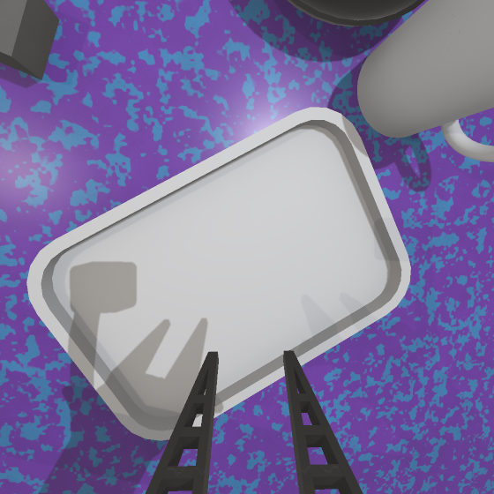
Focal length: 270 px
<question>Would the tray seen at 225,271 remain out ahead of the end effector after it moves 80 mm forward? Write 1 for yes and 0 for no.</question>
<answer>1</answer>
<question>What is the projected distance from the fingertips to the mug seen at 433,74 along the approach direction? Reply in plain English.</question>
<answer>104 mm forward.</answer>
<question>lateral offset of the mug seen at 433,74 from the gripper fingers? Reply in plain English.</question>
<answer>Looks like 95 mm to the right.</answer>
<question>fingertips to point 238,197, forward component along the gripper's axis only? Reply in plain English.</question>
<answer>121 mm.</answer>
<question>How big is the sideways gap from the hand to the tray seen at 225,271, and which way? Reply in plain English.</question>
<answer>I'd say 17 mm to the left.</answer>
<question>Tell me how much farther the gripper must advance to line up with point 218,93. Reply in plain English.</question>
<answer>About 150 mm along the axis.</answer>
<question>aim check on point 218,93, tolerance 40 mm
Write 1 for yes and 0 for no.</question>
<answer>0</answer>
